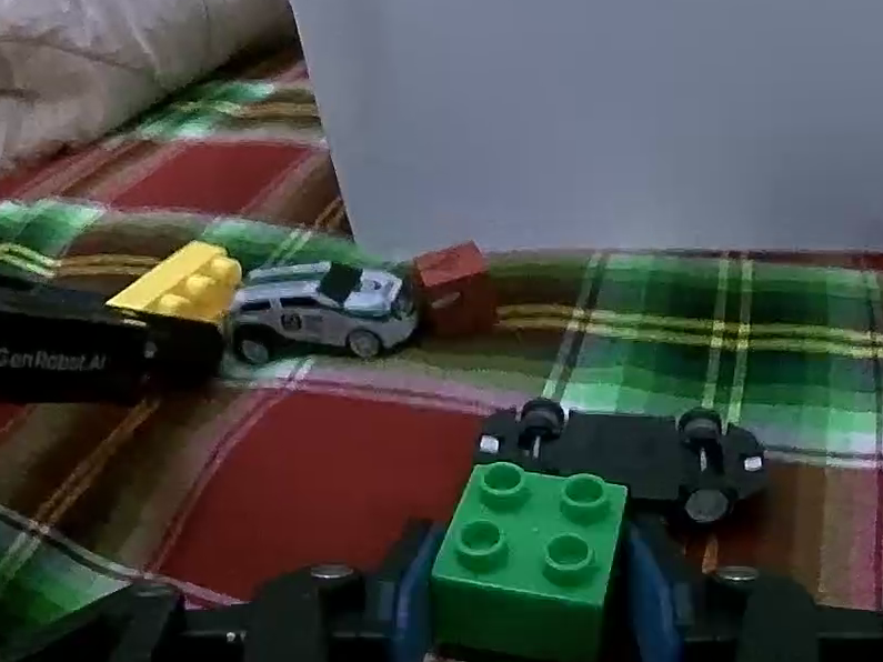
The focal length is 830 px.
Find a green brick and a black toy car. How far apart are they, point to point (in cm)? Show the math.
Green brick: at (529, 560), depth ≈ 13.2 cm
Black toy car: at (632, 453), depth ≈ 18.7 cm
Difference in the image plane ≈ 2.6 cm
Depth difference = 18.7 − 13.2 = 5.5 cm
Distance = √(difference in the image plane² + depth difference²) = √(2.6² + 5.5²) = 6.1 cm
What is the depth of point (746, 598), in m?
0.093
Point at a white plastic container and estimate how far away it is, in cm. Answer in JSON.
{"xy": [671, 42], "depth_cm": 23.4}
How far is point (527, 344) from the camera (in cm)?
24.4
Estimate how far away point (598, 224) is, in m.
0.280
